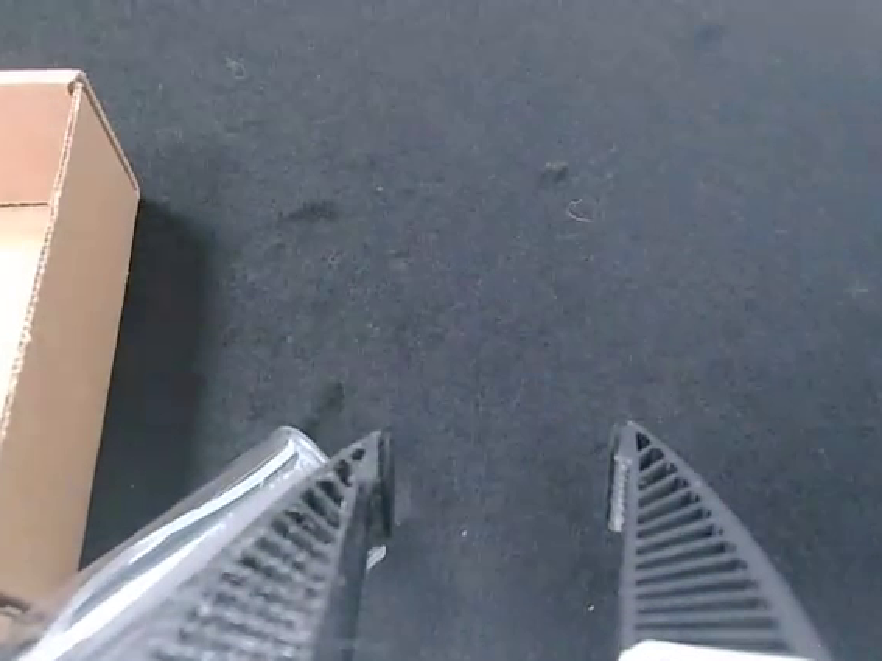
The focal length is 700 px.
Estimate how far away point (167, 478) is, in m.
0.200
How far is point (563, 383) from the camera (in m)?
0.217
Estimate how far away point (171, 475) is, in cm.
20.1
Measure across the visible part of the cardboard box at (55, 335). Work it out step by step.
Physical size ≈ 14.4 cm
Edges: (55, 70), (55, 585)
Size in the image = 585 − 70 = 515 px
